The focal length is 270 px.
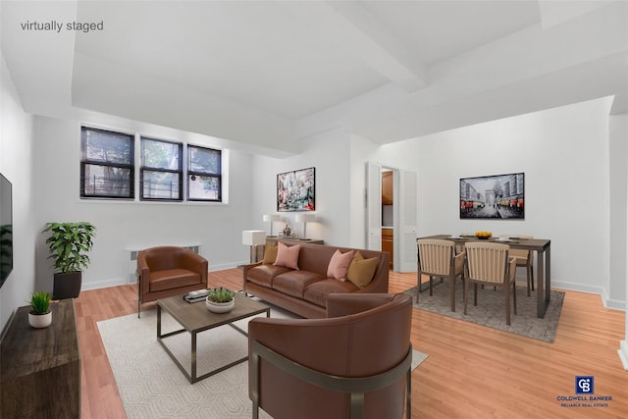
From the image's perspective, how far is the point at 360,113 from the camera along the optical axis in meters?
4.46

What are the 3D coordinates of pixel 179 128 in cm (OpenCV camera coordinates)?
(-206, -124, 412)

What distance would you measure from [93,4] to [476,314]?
5326 millimetres

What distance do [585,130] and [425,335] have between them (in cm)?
439

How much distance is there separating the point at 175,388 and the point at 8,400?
3.06 ft

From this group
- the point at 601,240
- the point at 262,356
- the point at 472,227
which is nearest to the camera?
the point at 262,356

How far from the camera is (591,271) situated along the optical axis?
434 cm

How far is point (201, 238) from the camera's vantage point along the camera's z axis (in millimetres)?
6137

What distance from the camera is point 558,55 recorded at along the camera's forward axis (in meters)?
2.72

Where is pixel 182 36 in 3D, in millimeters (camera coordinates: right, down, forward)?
(-1442, -1887, 2951)

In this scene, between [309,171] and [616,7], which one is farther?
[309,171]

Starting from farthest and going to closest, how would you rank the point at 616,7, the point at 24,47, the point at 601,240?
1. the point at 601,240
2. the point at 616,7
3. the point at 24,47

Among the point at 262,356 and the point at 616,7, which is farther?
the point at 616,7

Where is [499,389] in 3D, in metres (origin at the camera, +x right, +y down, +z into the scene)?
(1.41, 1.36, 2.04)

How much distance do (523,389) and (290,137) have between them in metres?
5.11

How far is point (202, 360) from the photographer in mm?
2441

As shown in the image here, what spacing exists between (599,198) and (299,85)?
5.05 meters

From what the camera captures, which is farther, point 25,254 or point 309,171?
point 309,171

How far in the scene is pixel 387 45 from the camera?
284 cm

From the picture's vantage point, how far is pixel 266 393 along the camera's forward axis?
148 centimetres

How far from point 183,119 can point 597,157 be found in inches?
257

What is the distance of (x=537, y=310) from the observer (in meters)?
3.43

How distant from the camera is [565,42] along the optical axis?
268 centimetres
